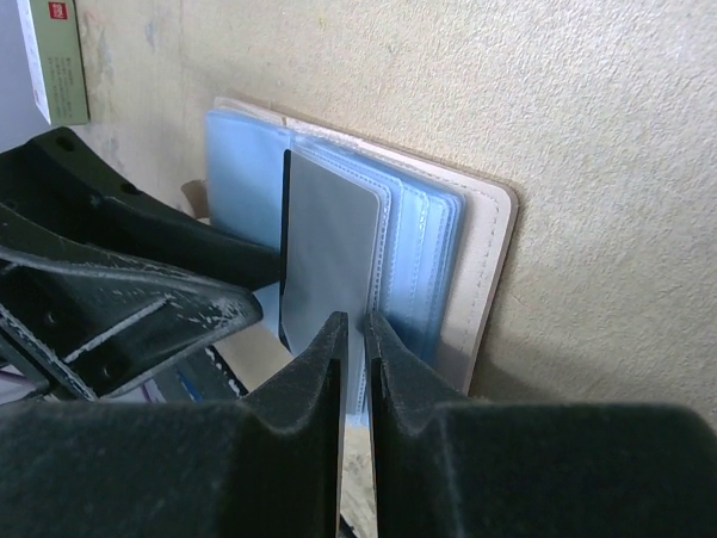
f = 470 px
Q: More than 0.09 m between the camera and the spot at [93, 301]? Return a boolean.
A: true
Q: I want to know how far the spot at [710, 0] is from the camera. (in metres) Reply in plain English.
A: From the look of it, the spot at [710, 0] is 0.077 m from the camera.
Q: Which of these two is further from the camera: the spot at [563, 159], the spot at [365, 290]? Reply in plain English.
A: Seen from the camera, of the spot at [563, 159] and the spot at [365, 290] the further one is the spot at [365, 290].
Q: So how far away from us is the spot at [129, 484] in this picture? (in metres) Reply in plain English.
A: Relative to the camera, the spot at [129, 484] sits at a depth of 0.031 m.
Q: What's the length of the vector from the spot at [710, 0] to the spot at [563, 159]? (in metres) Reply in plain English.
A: Measured in 3D, the distance from the spot at [710, 0] to the spot at [563, 159] is 0.035 m.
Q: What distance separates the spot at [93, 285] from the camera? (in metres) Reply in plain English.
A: The spot at [93, 285] appears at a camera distance of 0.175 m.
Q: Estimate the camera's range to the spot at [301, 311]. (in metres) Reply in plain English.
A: Looking through the camera, the spot at [301, 311] is about 0.187 m away.
